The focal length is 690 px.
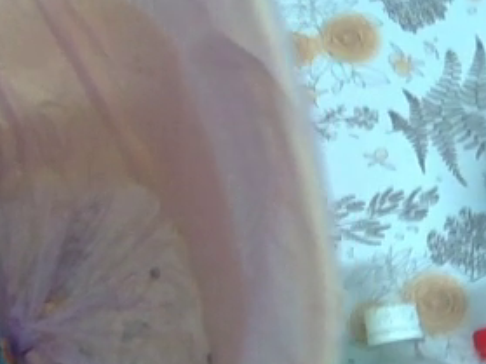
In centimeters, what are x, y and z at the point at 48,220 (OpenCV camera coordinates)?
(-12.6, 2.5, 43.0)

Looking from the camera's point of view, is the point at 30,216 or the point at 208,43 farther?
the point at 30,216

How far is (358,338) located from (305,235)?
0.307m

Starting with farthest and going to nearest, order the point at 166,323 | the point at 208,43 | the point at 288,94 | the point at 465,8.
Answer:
the point at 465,8
the point at 166,323
the point at 208,43
the point at 288,94

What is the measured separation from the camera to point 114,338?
0.413 meters

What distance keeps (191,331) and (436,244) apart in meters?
0.171

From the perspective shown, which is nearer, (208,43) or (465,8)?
(208,43)

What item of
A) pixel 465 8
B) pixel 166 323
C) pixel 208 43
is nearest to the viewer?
pixel 208 43

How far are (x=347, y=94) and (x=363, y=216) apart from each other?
0.291 feet

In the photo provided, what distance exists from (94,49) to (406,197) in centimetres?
24.9

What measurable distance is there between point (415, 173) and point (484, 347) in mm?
124

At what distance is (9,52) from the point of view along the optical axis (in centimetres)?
31.0

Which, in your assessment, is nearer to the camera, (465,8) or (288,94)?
(288,94)

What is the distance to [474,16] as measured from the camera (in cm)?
52.0

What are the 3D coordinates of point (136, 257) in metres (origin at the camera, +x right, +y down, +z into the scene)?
(-0.068, 0.048, 0.432)

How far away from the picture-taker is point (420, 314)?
0.448 metres

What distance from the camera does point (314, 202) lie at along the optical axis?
152mm

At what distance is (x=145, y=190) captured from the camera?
439mm

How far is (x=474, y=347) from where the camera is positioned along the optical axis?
1.453ft

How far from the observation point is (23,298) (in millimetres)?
418

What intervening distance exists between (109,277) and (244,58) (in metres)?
0.284

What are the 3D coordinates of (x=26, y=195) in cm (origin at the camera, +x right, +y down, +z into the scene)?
(-13.9, 0.9, 42.9)

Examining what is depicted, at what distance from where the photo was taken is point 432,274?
45.7cm
